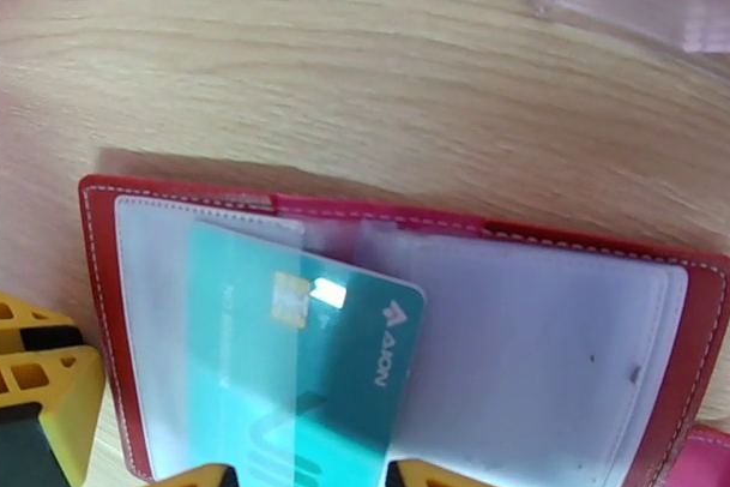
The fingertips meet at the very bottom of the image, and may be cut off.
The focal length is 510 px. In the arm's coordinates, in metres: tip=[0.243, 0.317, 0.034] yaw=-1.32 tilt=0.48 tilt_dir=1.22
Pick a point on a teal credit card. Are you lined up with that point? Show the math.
Teal credit card: pixel (301, 384)
Going straight down, the gripper lands at: (345, 440)
Error right in the image ~ -0.010 m
Error up in the image ~ 0.012 m
Image right, in the arm's axes = (cos(yaw), sin(yaw)) = (cos(-1.32), sin(-1.32)) = (0.248, -0.969)
Image up, in the arm's axes = (-sin(yaw), cos(yaw)) = (0.969, 0.248)
Move = error right * image right + error up * image up = -0.010 * (0.248, -0.969) + 0.012 * (0.969, 0.248) = (0.009, 0.013) m
Goal = tip + move = (0.243, 0.317) + (0.009, 0.013) = (0.252, 0.330) m
Length of the move = sqrt(0.009**2 + 0.013**2) = 0.016 m
Lined up (within 0.02 m)? 0.016 < 0.02, so yes
